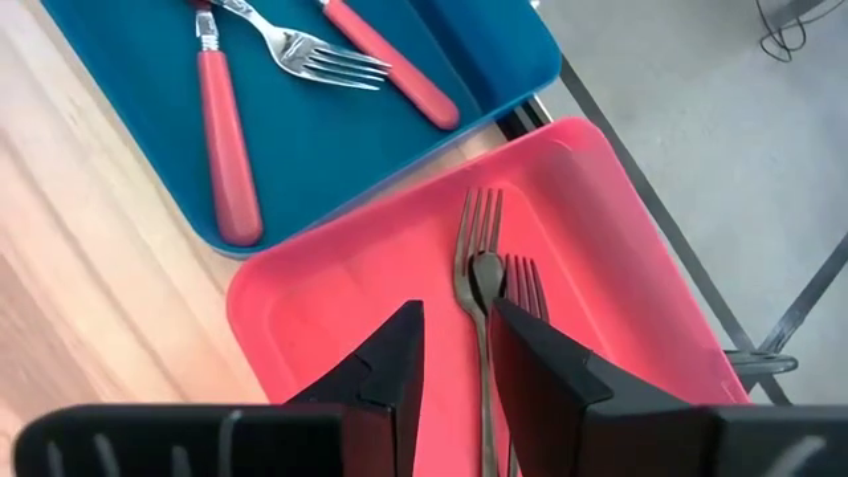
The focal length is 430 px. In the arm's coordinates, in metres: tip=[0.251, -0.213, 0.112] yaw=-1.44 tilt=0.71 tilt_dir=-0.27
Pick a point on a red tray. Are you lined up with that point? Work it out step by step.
Red tray: at (331, 305)
Going straight down, the gripper lands at: (367, 340)
Offset right in the picture ≈ -0.019 m
Offset up in the picture ≈ 0.018 m
Picture right, in the arm's axes = (cos(yaw), sin(yaw)) = (cos(-1.44), sin(-1.44)) = (0.130, -0.991)
Picture up, in the arm's axes = (-sin(yaw), cos(yaw)) = (0.991, 0.130)
Move = offset right × picture right + offset up × picture up = -0.019 × (0.130, -0.991) + 0.018 × (0.991, 0.130) = (0.015, 0.021) m
Goal = tip + move = (0.251, -0.213) + (0.015, 0.021) = (0.266, -0.192) m
Distance to move = √(0.015² + 0.021²) = 0.026 m
Lined up (within 0.02 m)? 0.026 ≥ 0.02, so no
